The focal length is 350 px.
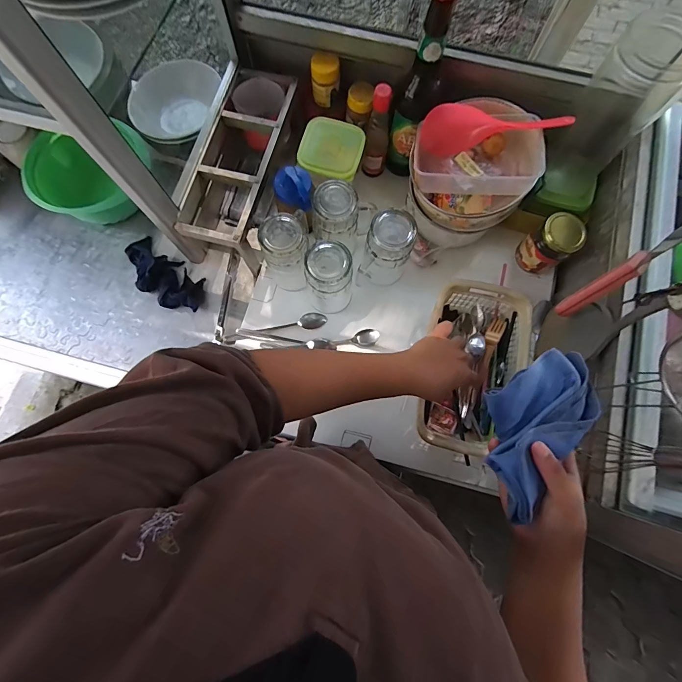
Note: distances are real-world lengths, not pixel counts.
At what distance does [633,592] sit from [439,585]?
5.395ft

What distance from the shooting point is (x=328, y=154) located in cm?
54.6

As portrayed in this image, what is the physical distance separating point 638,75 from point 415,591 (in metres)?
0.585

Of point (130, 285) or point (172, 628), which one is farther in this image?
point (130, 285)

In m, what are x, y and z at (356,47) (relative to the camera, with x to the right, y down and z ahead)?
(0.024, -0.434, 0.524)

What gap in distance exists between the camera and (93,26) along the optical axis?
1.806ft

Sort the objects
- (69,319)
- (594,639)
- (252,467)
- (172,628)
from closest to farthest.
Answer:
(172,628) < (252,467) < (69,319) < (594,639)

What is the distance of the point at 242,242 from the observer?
1.753ft

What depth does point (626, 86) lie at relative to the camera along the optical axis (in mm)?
423

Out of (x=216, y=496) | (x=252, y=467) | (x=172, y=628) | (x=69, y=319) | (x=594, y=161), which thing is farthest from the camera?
(x=69, y=319)

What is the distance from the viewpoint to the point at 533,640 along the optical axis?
1.067ft

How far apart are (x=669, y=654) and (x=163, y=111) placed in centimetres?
219.6

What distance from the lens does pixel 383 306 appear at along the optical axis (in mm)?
597

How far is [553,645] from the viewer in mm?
323

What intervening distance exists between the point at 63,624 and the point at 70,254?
0.677 meters

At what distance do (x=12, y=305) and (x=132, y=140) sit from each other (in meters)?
0.350

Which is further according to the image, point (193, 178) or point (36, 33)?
point (193, 178)

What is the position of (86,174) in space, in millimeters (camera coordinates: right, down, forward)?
(-463, -303, 644)

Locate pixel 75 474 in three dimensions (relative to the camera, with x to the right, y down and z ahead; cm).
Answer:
(-14.7, 7.4, 19.6)

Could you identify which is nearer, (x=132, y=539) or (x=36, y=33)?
(x=132, y=539)

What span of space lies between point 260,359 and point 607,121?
53.9 centimetres

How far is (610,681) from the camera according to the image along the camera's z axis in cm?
123.6

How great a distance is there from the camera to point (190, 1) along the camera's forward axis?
2.018 feet
